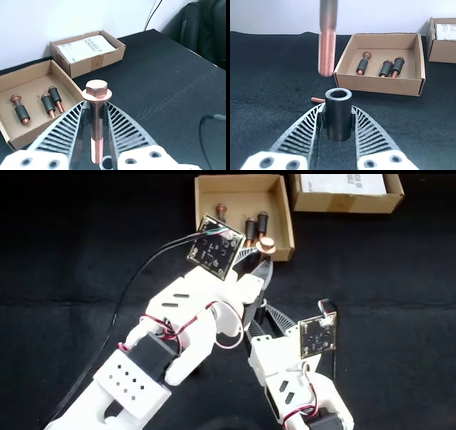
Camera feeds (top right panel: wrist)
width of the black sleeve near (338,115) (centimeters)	2.0
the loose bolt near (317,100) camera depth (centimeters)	30.0
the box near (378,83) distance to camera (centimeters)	27.6
